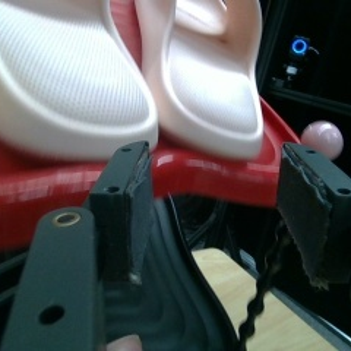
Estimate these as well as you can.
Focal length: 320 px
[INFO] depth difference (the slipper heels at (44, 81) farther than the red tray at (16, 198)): 2 centimetres
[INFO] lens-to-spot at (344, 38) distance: 122 centimetres
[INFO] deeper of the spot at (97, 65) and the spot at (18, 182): the spot at (97, 65)
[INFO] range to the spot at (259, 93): 145 centimetres
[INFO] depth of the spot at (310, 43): 131 centimetres
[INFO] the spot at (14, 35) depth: 15 centimetres
